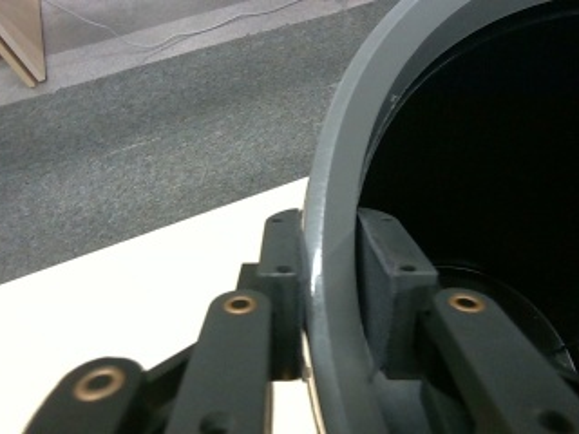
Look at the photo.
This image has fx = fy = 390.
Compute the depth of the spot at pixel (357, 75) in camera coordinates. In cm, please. 10.8 cm
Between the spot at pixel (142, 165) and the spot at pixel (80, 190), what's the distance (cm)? 19.5 cm
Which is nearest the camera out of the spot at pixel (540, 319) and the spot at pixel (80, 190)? The spot at pixel (540, 319)
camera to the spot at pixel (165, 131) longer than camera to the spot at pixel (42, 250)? Yes
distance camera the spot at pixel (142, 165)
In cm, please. 123.2 cm
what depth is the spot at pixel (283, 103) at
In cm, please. 131.8 cm
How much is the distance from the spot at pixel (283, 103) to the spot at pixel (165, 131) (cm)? 39.7 cm
